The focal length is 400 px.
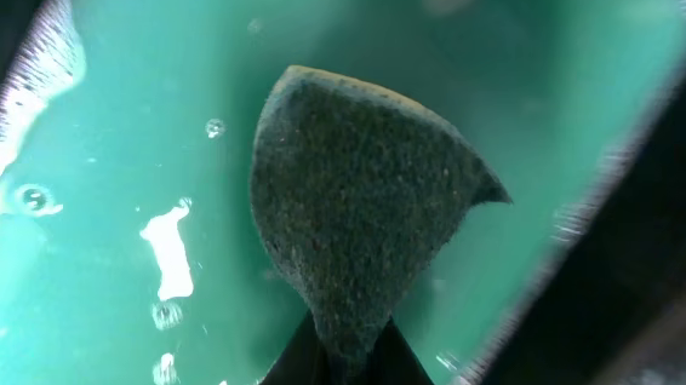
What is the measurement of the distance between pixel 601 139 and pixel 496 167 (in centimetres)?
4.0

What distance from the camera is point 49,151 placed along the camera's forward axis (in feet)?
0.360

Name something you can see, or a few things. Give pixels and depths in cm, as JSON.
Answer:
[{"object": "dark green sponge", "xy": [356, 200], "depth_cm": 7.6}]

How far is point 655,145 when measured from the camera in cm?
13.5

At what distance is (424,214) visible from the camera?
0.258 feet

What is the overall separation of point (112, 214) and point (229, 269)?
0.124 feet

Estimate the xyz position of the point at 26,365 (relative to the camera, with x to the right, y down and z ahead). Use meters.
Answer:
(-0.099, 0.054, 0.124)

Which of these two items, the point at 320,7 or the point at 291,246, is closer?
the point at 291,246

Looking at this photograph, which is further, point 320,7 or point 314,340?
point 320,7

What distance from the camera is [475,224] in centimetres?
13.5

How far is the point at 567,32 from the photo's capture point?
0.405 ft

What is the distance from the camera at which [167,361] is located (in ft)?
0.427

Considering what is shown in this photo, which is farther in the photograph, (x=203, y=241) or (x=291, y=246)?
(x=203, y=241)

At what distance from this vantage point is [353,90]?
0.086 metres

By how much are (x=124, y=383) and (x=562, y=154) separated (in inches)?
6.55

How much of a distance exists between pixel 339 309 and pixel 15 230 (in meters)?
0.102

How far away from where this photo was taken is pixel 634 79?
131 millimetres

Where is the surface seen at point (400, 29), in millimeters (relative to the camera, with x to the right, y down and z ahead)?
(17, -48, 115)
